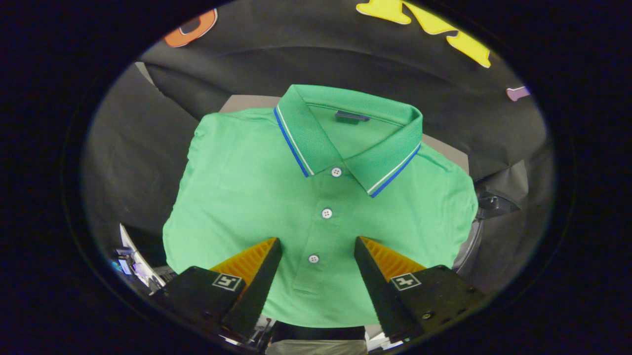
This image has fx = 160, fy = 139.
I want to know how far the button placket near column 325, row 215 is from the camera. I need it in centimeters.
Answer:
13.6 cm
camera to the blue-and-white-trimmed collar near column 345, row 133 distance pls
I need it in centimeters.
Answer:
14.7 cm
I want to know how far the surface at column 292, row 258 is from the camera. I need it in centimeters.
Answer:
12.6 cm
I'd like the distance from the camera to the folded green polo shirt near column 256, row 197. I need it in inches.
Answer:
5.6 in
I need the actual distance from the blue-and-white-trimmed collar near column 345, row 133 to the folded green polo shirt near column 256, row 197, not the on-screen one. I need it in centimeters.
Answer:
11.0 cm
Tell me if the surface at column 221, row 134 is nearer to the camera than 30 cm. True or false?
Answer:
true
